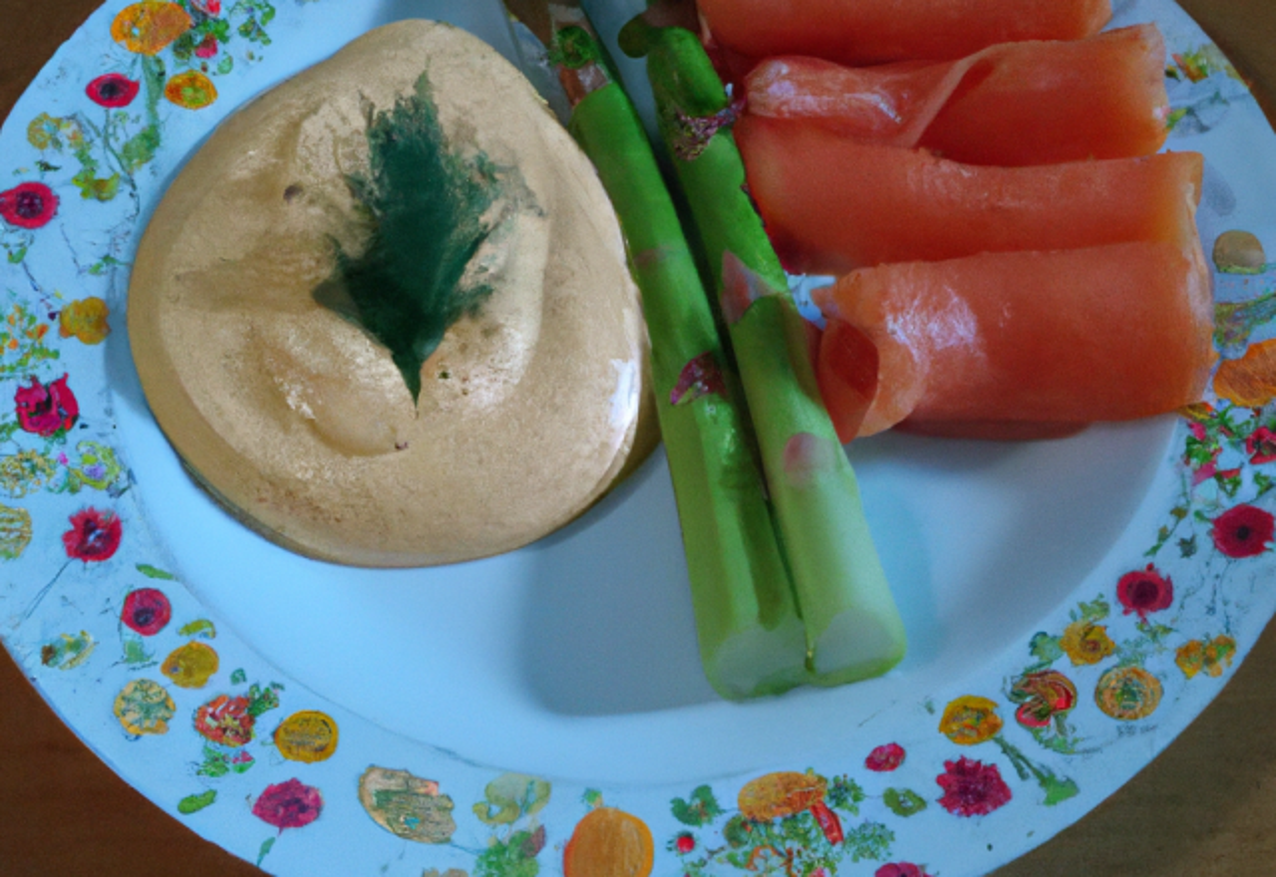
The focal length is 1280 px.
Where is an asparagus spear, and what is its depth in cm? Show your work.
Location: (772, 371)
Opposite edges: (664, 30), (868, 676)
Apparent span = √((868 − 664)² + (676 − 30)²) = 677 px
Physical span ≈ 12.2 cm
Distance from the camera = focal length × physical span / apparent span = 1280 × 12.2 / 677 = 23.1 cm
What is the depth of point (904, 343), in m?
0.231
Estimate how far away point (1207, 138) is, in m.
0.258
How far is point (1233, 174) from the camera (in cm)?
25.4
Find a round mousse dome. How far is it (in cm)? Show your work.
Location: (351, 367)
Opposite edges: (300, 76), (491, 551)
Apparent span = √((491 − 300)² + (551 − 76)²) = 512 px
Physical span ≈ 9.5 cm
Distance from the camera = focal length × physical span / apparent span = 1280 × 9.5 / 512 = 23.8 cm
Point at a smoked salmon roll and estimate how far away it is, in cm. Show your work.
Location: (948, 200)
Opposite edges: (748, 188), (1191, 208)
Apparent span = √((1191 − 748)² + (208 − 188)²) = 443 px
Physical span ≈ 8.5 cm
Distance from the camera = focal length × physical span / apparent span = 1280 × 8.5 / 443 = 24.6 cm
